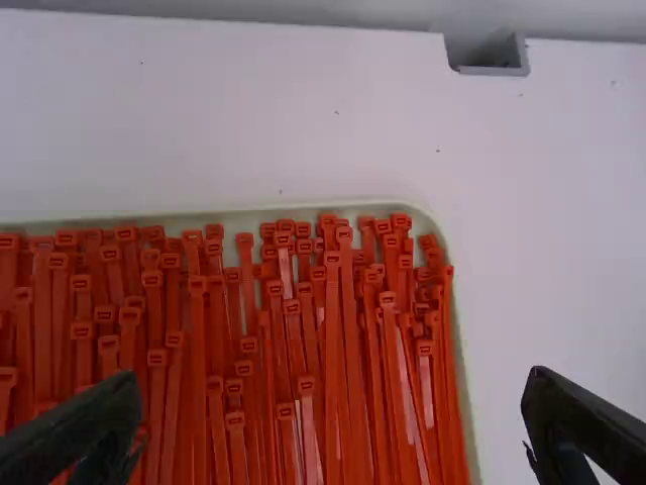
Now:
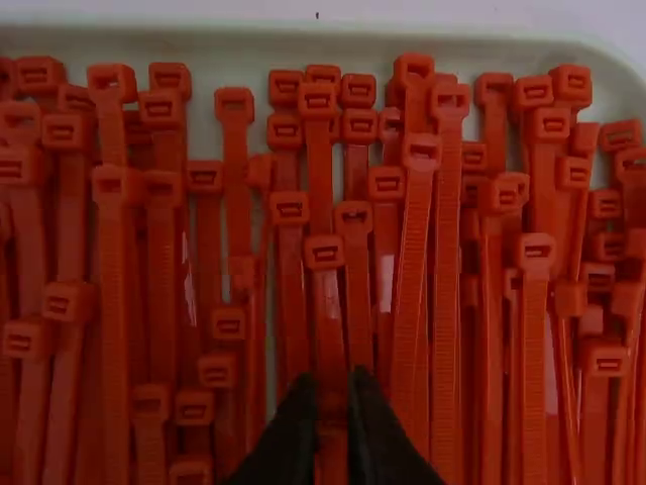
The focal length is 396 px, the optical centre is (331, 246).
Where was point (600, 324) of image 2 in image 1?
[421, 331]
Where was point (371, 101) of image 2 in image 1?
[309, 234]
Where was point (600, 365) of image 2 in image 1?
[421, 349]
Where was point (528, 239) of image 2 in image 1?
[382, 294]
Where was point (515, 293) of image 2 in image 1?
[381, 320]
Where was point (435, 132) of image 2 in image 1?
[338, 249]
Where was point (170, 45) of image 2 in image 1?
[214, 216]
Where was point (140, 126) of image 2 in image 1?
[202, 254]
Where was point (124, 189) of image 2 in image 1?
[204, 286]
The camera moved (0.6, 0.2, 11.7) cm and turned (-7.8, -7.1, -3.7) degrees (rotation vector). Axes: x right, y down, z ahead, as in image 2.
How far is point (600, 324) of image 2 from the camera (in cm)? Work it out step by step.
In image 1: (421, 331)
Lens distortion: small
Without the rotation = (421, 331) rotated by (7.8, 7.1, 3.7) degrees = (468, 285)
Parallax in x = 468 - 600 = -132 px
Pixels from centre = 468 - 331 = 137 px
Depth = (focal length * move right - pixels from centre * move ahead) / parallax = (396 * 0.6 - 137 * 11.7) / (-132) = (237.6 - 1602.9) / (-132) = -1365.3 / (-132) = 10.3 cm
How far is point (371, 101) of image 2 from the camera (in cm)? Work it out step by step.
In image 1: (309, 234)
Lens distortion: small
Without the rotation = (309, 234) rotated by (7.8, 7.1, 3.7) degrees = (361, 180)
Parallax in y = 180 - 101 = 79 px
Pixels from centre = 180 - 246 = -66 px
Depth = (focal length * move down - pixels from centre * move ahead) / parallax = (396 * 0.2 - (-66) * 11.7) / 79 = (79.2 - (-772.2)) / 79 = 851.4 / 79 = 10.8 cm
